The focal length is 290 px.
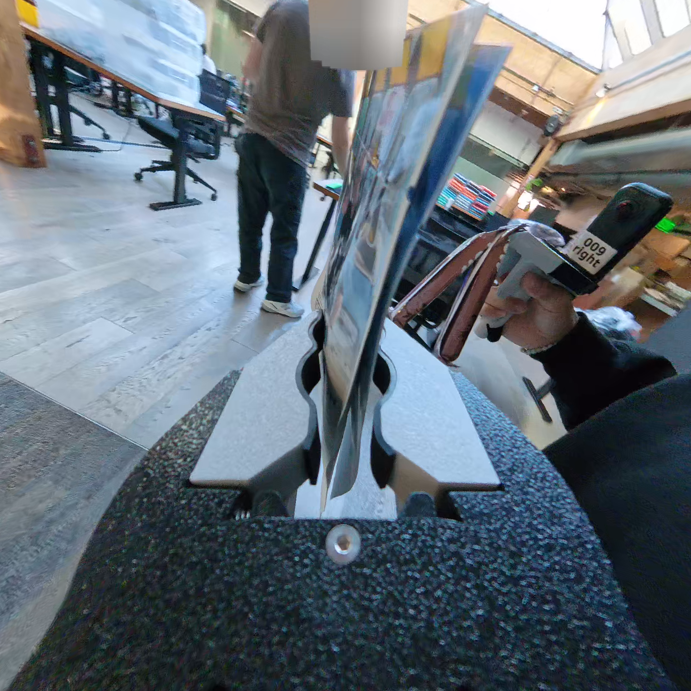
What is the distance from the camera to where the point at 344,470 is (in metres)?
0.123

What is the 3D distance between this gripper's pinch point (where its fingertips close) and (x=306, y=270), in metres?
2.374

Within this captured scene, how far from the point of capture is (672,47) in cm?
411.0

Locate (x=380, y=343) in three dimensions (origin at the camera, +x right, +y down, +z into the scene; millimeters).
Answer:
(13, -1, 110)

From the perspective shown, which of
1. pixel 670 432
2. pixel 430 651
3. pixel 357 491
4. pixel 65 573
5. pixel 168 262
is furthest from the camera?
pixel 168 262

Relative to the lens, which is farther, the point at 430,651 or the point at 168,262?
the point at 168,262

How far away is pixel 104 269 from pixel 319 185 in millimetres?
1321

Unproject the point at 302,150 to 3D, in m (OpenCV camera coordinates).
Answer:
(-0.230, -1.049, 1.560)

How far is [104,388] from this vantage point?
3.660 ft

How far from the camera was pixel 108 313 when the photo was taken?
138.5cm

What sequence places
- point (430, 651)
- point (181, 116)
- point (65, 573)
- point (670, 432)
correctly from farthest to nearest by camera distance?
point (181, 116) → point (65, 573) → point (670, 432) → point (430, 651)

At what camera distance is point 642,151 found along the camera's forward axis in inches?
169.44

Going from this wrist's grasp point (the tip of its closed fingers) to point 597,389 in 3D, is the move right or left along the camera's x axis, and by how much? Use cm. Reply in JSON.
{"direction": "right", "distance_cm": 29.6}

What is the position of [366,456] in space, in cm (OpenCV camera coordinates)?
(10.2, 52.7, 137.5)

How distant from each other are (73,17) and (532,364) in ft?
15.043

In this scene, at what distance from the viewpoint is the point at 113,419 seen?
1.048m

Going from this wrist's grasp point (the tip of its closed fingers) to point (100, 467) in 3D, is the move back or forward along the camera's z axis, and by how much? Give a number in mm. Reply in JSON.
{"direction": "forward", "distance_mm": 771}

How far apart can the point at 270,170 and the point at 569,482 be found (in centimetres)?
180.9

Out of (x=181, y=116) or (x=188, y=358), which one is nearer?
(x=188, y=358)

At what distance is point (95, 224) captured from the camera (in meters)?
1.865

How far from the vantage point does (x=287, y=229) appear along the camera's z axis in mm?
1750

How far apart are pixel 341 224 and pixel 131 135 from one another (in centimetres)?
495.7

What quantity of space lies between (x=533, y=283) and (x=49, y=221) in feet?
8.162

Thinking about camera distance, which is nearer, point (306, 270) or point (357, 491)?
point (357, 491)

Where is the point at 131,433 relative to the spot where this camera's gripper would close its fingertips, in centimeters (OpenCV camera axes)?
(-76.4, 32.7, 88.2)

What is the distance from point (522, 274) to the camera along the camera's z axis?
0.903 feet

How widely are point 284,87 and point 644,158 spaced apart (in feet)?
19.566
